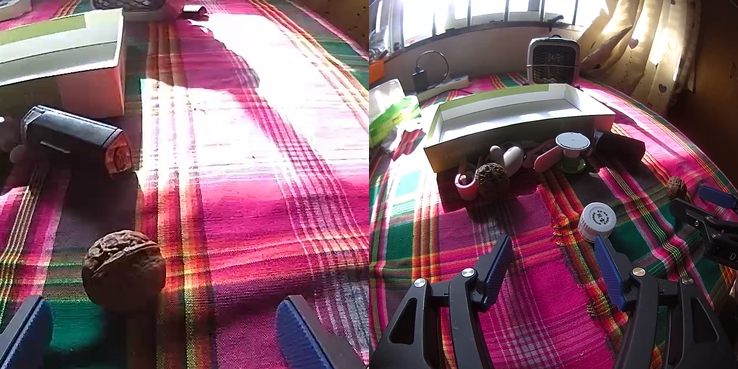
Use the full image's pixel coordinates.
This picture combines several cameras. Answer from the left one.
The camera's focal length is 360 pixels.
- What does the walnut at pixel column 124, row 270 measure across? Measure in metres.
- approx. 0.029 metres
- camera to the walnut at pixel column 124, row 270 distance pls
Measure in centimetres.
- approx. 11.8 centimetres
